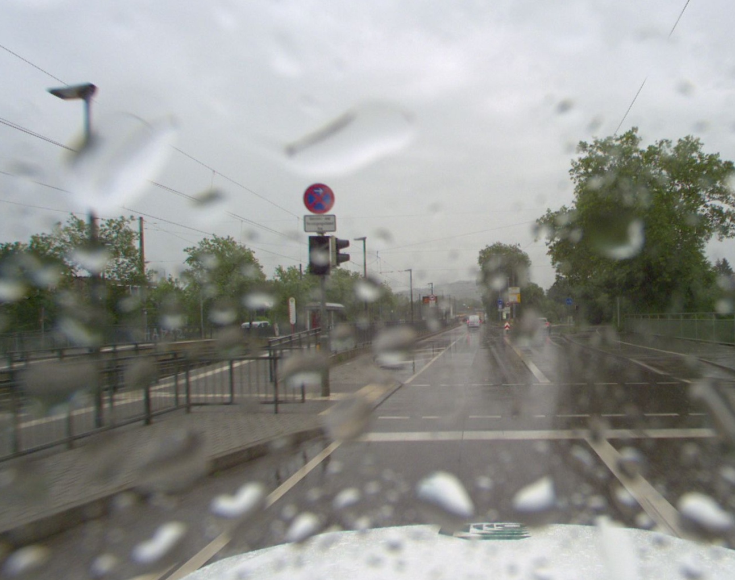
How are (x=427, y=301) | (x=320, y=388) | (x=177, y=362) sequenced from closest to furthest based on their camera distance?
(x=177, y=362), (x=320, y=388), (x=427, y=301)

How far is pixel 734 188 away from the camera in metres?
31.6

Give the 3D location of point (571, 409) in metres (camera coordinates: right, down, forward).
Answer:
(3.29, 1.90, 8.32)

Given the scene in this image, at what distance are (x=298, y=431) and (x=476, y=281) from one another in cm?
5024

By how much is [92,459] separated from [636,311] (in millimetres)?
37707

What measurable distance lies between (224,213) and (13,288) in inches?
1377

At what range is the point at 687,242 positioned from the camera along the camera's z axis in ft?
101

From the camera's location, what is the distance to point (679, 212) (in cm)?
3080

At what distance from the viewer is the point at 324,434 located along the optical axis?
7.59 metres

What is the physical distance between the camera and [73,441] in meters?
6.95

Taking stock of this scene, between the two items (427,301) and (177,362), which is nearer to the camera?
(177,362)

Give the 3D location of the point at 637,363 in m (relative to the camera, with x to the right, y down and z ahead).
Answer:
(8.21, 2.19, 15.42)

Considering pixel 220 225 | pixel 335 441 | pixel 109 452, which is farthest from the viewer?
pixel 220 225

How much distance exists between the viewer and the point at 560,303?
1771 inches

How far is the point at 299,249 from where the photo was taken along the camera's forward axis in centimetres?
1099

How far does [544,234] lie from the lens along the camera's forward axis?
3781cm

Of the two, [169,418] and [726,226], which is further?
[726,226]

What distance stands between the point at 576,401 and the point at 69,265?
51818 millimetres

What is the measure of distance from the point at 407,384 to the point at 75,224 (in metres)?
47.2

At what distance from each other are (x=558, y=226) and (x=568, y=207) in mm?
3047

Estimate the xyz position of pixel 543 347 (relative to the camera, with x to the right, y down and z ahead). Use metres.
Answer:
(16.87, 5.42, 50.29)

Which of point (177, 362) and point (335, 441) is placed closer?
point (335, 441)

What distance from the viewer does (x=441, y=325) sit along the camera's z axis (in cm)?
6251
